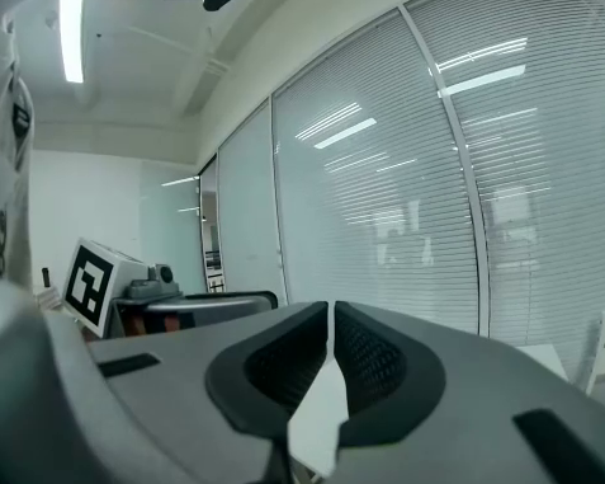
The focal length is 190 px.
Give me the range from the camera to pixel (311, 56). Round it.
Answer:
~92 centimetres.
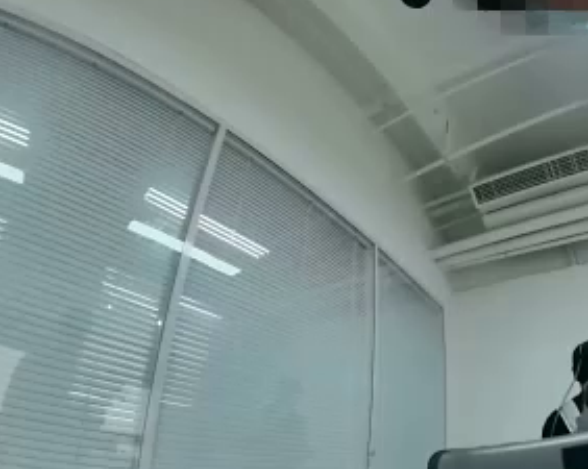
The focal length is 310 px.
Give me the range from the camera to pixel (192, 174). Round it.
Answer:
~117 centimetres.
